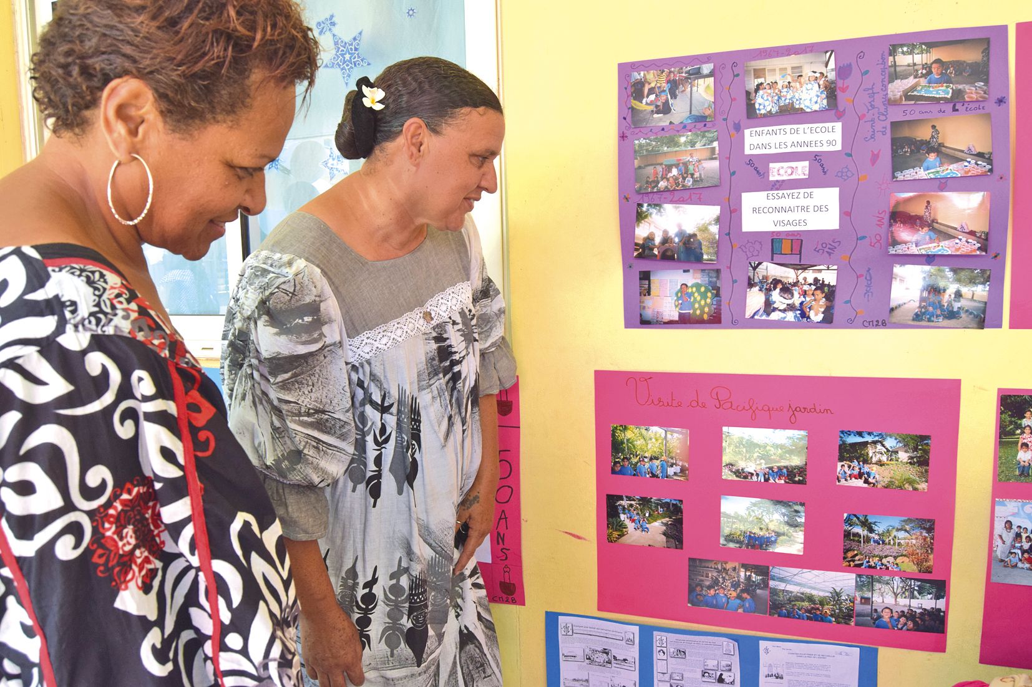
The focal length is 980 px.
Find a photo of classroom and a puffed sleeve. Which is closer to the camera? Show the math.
Photo of classroom: at (942, 148), depth ~ 139.6 cm
Puffed sleeve: at (290, 385), depth ~ 121.8 cm
Depths: 121.8 < 139.6
Answer: puffed sleeve
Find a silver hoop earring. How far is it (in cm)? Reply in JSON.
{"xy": [148, 191], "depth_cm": 90.1}
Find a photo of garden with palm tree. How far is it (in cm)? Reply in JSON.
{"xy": [883, 460], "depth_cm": 147.4}
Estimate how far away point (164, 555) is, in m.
0.846
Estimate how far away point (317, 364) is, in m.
1.235
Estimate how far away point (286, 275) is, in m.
1.222
